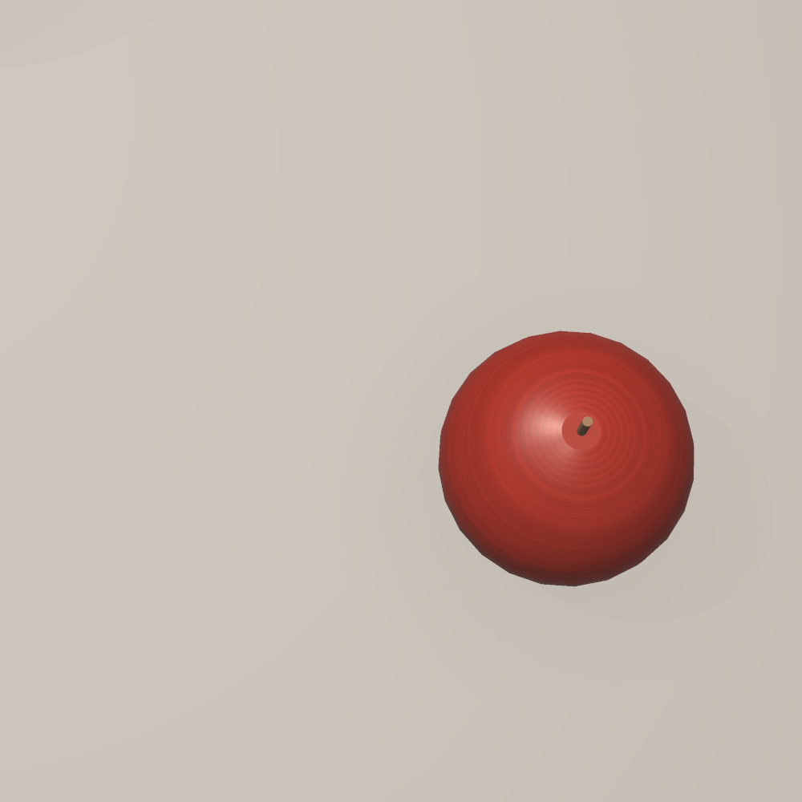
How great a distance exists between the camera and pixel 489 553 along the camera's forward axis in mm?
347

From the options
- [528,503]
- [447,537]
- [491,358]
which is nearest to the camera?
[528,503]

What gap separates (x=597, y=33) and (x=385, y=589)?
194mm

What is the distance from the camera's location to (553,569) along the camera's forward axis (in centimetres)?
33.9

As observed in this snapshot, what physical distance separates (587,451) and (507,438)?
0.020m

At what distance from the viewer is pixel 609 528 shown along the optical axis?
32.9cm

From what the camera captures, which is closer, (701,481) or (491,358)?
(491,358)

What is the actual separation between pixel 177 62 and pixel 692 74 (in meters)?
0.167

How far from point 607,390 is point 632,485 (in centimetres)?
2.5

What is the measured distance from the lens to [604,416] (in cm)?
32.9

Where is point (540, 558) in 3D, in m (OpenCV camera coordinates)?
(0.036, 0.041, 0.336)

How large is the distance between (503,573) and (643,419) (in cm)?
7.5

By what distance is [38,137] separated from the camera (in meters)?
0.416

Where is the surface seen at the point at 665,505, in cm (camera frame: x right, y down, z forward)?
(6.8, 2.7, 33.5)

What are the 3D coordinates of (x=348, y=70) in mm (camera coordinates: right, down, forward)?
(-17, -107, 423)

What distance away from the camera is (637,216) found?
411mm

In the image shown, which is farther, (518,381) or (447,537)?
(447,537)

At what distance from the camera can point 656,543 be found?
0.344m

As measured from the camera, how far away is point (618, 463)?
0.327m

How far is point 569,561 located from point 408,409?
8.2 centimetres

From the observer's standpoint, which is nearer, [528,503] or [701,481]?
[528,503]

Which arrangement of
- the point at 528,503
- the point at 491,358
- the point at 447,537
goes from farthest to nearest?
the point at 447,537, the point at 491,358, the point at 528,503

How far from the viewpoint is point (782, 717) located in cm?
37.3
